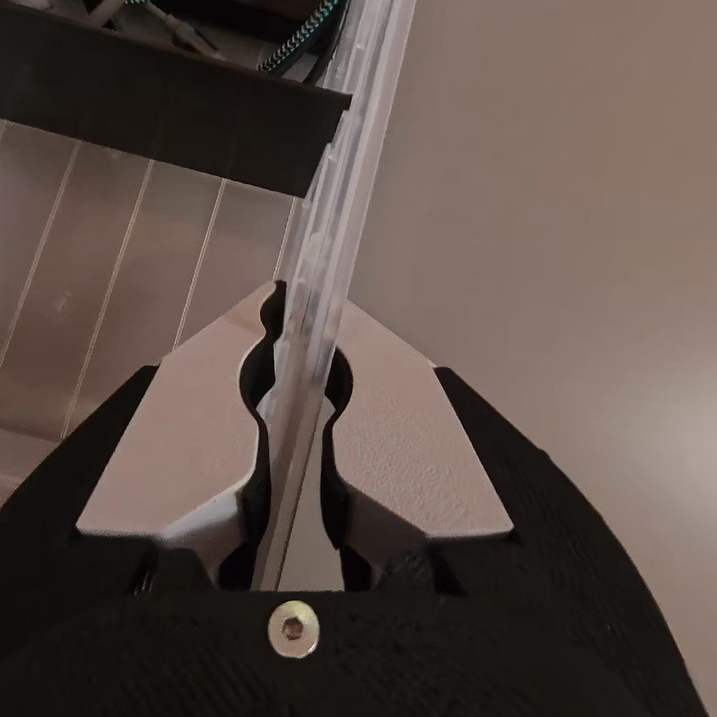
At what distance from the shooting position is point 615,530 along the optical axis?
225 millimetres

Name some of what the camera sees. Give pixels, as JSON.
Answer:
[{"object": "clear bin", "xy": [370, 114]}]

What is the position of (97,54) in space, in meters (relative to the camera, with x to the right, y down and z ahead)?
(-0.080, -0.093, 0.117)

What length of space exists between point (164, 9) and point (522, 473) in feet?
0.760

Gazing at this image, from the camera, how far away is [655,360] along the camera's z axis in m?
0.235

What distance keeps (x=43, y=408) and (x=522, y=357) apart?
0.213m

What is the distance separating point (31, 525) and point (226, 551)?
29 millimetres

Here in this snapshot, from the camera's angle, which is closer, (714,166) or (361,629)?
(361,629)

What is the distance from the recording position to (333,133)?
0.136 m

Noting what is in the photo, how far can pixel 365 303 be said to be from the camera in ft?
0.678

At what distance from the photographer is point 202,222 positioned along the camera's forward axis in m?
0.186

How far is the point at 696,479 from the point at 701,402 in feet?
0.118

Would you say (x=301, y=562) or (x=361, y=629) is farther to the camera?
(x=301, y=562)

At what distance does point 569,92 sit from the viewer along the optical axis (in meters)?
0.237

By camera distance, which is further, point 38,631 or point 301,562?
point 301,562

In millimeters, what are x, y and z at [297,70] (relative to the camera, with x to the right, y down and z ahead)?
(-31, -139, 199)

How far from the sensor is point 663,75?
0.816 ft

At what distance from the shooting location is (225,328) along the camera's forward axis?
0.105 meters
